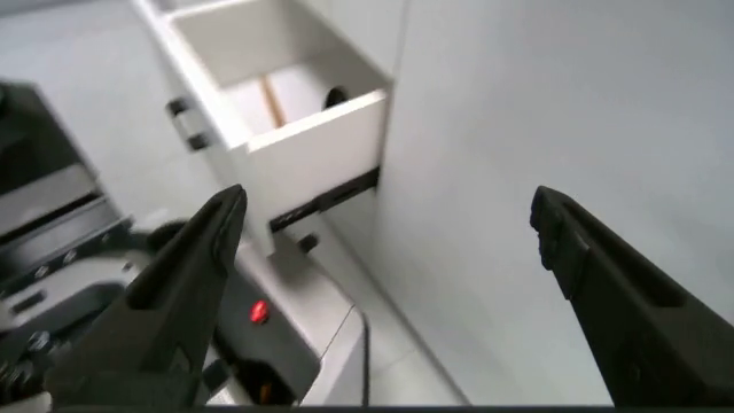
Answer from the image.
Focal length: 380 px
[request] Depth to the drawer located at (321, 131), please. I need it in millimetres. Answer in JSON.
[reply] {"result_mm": 437}
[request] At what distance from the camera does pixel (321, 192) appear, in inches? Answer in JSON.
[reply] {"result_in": 20.5}
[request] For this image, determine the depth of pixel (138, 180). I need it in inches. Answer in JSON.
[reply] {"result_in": 40.6}
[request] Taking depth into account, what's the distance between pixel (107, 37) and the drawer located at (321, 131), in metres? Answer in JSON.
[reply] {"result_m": 1.480}
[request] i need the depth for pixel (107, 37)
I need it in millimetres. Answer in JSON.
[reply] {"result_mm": 1429}
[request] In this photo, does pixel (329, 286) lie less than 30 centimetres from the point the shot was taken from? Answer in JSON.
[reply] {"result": false}
